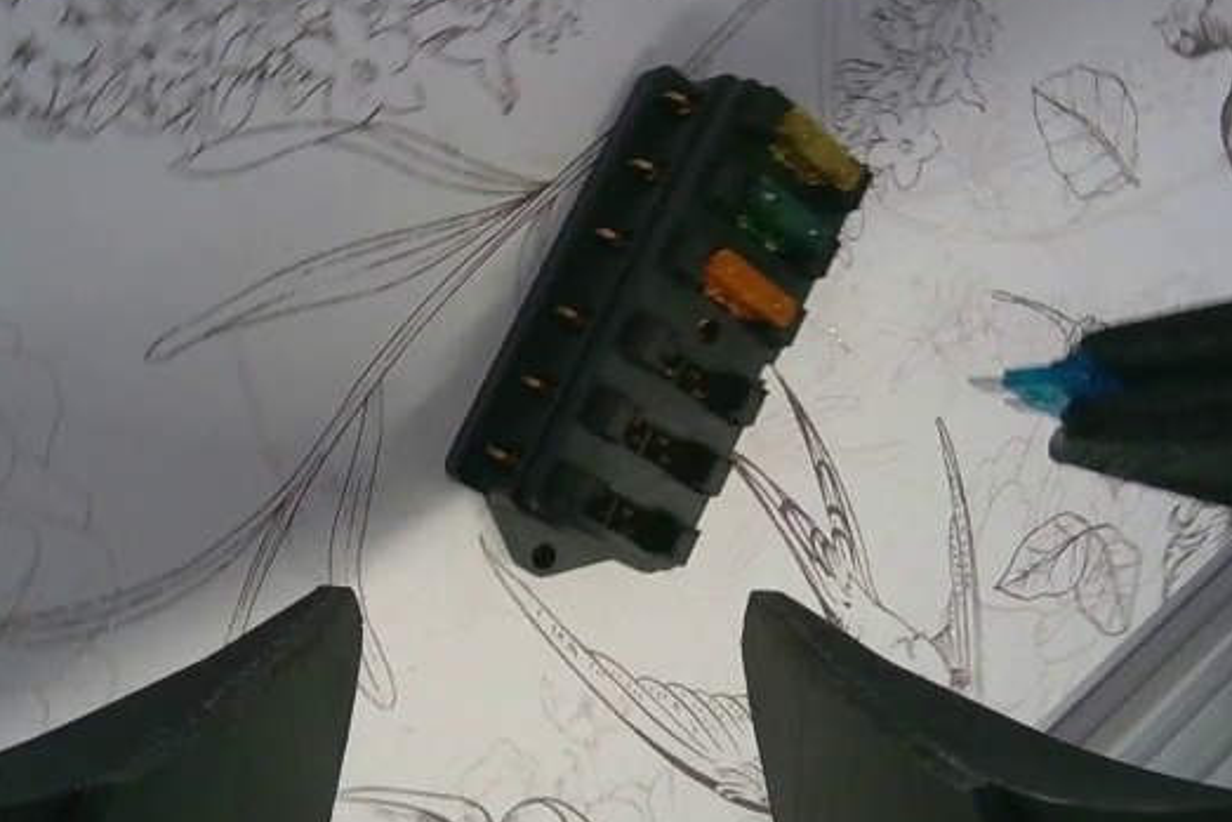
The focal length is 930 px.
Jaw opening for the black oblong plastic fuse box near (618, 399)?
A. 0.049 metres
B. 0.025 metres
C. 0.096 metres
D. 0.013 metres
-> A
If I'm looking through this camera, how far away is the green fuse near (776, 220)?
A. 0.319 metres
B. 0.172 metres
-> B
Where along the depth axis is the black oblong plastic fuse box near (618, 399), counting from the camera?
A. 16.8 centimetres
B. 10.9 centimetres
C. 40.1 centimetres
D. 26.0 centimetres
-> A
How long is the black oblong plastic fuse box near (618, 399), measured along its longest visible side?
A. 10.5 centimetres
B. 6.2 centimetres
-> A
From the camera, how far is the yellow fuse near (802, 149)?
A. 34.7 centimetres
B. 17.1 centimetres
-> B
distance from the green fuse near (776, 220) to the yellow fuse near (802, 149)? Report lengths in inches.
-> 0.5 inches.
